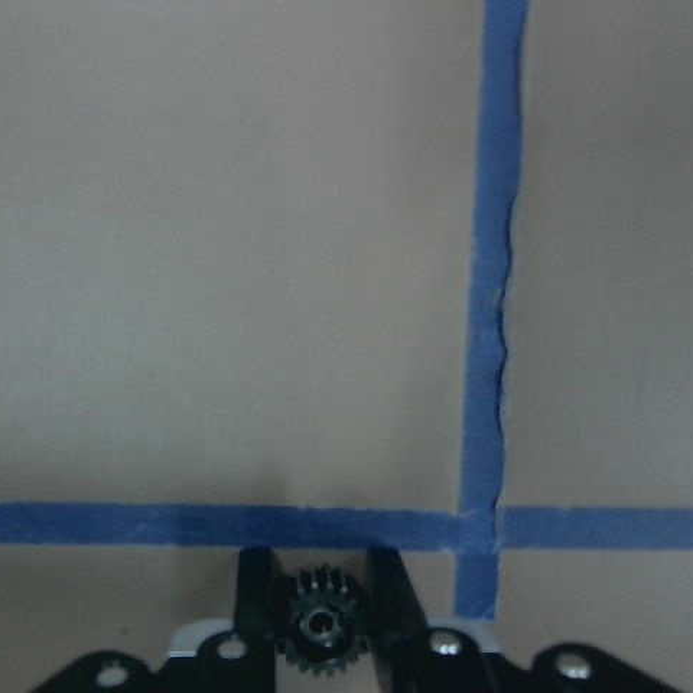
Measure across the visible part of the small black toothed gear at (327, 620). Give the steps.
Real span ~ 1.4 cm
Edge pixels: (289, 614), (366, 627)
Span in the image = sqrt((366 - 289)**2 + (627 - 614)**2) = 78 px
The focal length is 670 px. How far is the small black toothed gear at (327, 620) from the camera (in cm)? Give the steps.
Distance from the camera = focal length * real span / span in the image = 670 * 1.4 / 78 = 12.0 cm
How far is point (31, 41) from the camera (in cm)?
15.7
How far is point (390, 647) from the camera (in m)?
0.114
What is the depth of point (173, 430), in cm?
16.6
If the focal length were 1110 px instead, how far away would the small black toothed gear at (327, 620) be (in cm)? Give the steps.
Distance from the camera = focal length * real span / span in the image = 1110 * 1.4 / 78 = 19.9 cm
